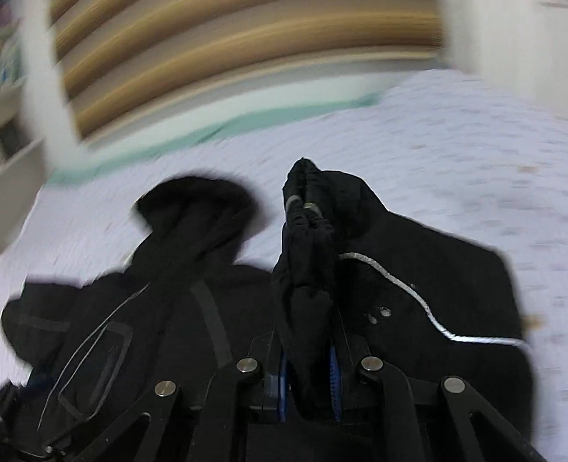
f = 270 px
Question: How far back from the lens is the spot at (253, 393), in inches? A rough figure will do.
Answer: approximately 3 in

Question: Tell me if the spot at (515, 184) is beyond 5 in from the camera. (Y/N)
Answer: Y

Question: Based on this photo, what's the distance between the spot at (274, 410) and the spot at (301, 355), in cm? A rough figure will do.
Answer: approximately 3 cm

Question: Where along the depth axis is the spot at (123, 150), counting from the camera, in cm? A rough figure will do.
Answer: approximately 86 cm

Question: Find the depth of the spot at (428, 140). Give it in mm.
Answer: approximately 476 mm

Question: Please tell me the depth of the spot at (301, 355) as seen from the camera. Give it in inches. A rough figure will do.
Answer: approximately 3 in

